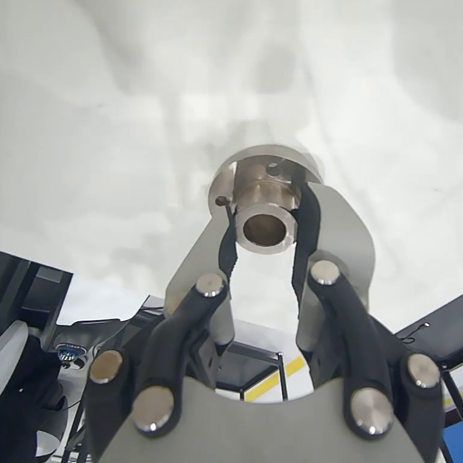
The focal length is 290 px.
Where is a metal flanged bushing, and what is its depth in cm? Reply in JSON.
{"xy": [252, 183], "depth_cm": 12.6}
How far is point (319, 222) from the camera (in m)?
0.101
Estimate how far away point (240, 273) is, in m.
0.186
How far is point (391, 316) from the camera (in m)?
0.231
